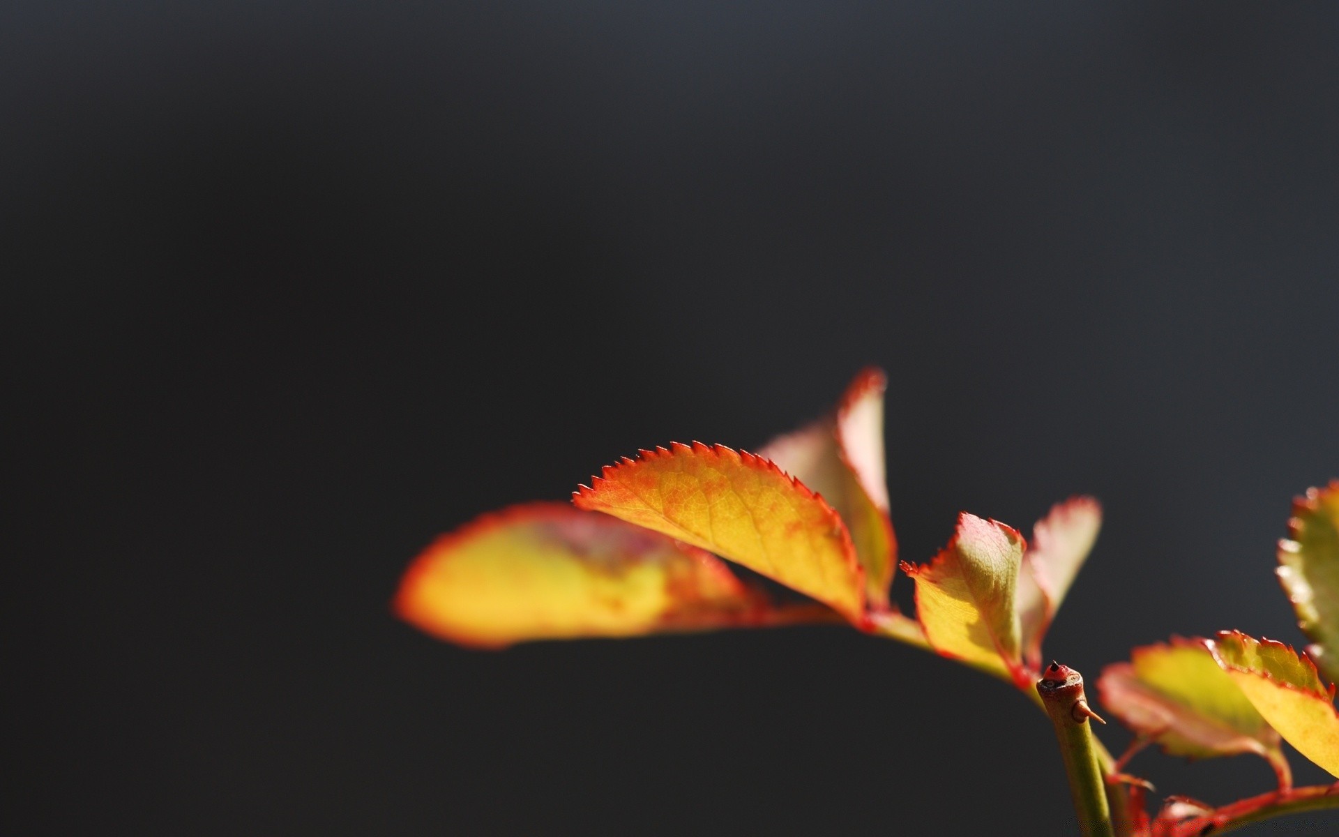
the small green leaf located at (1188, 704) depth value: 12.1 centimetres.
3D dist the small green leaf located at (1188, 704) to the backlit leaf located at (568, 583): 6.0 centimetres.
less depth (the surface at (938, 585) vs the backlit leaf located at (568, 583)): The surface at (938, 585).
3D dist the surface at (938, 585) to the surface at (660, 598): 4.0 centimetres.
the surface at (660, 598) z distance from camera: 13.1 centimetres.
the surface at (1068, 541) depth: 12.3 centimetres.
